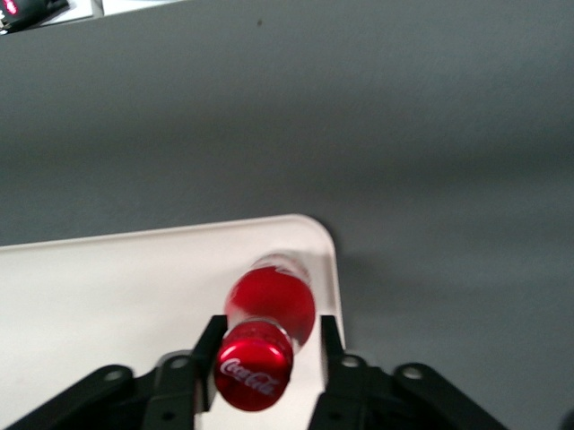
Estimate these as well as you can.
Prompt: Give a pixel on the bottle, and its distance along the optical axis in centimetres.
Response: (270, 299), 16.8 cm

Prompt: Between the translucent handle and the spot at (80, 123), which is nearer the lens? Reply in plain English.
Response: This photo doesn't show any translucent handle.

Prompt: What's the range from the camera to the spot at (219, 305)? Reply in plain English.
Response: From where the picture was taken, the spot at (219, 305) is about 30.0 cm away.

